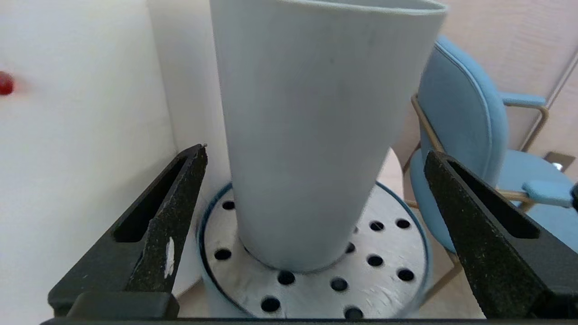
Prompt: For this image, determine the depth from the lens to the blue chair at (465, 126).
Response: Approximately 56.9 cm.

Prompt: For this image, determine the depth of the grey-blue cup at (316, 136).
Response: Approximately 9.0 cm.

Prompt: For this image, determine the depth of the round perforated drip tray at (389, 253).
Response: Approximately 14.9 cm.

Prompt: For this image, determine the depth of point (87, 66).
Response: Approximately 9.0 cm.

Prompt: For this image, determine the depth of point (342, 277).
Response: Approximately 13.7 cm.

